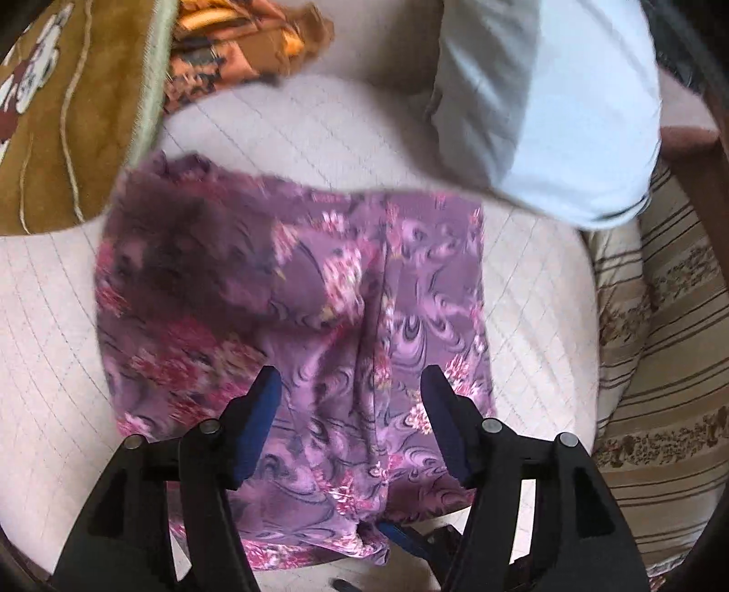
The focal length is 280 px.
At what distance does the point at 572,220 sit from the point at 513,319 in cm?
12.7

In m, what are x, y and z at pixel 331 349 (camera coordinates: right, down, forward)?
(-0.015, 0.032, 0.174)

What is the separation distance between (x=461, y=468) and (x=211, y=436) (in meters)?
0.07

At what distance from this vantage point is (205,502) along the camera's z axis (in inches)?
1.65

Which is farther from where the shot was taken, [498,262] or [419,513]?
[498,262]

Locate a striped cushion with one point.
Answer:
(661, 364)

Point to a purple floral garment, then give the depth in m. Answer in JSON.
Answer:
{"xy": [319, 328], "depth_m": 0.174}

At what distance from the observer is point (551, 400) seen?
0.27m

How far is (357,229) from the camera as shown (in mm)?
198

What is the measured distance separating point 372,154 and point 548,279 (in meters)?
0.25

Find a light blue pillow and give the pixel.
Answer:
[547,100]

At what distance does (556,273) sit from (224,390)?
366 mm

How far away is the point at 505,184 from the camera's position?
194 mm

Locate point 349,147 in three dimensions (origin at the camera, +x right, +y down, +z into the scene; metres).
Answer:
(-0.006, -0.139, 0.231)

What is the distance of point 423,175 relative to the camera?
0.819ft

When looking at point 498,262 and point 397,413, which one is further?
point 498,262

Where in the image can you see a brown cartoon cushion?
[69, 114]

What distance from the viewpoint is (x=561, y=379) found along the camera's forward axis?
0.27m

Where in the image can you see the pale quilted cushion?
[50,346]

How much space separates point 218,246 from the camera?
0.15 metres

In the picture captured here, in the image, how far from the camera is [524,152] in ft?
0.55
